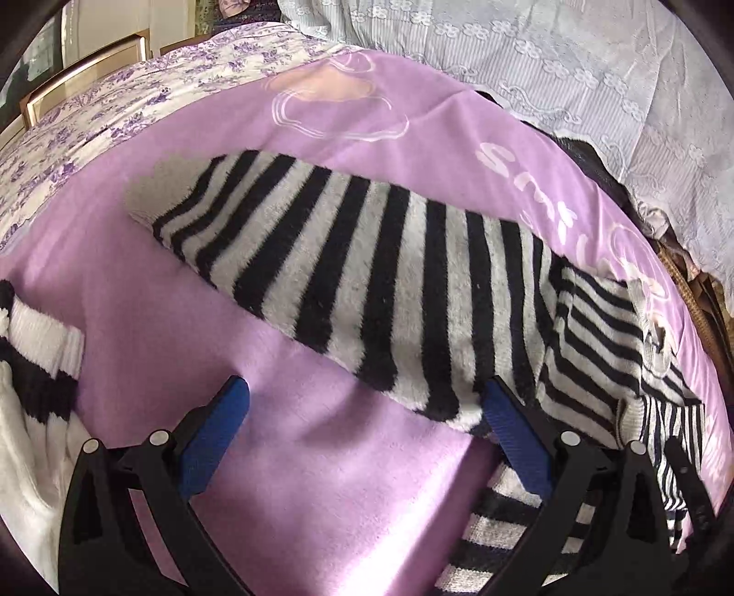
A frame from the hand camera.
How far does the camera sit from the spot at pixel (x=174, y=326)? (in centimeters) The spot at pixel (x=174, y=326) sits about 11.2cm away.
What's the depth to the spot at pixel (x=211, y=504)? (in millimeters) 79mm, roughly.
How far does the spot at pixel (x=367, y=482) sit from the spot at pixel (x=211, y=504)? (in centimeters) Approximately 6.7cm.
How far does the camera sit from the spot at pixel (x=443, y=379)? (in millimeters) 114mm from the camera.
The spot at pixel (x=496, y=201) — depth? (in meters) Close to 0.213m.
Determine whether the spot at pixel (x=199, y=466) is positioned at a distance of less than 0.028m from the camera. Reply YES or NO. NO
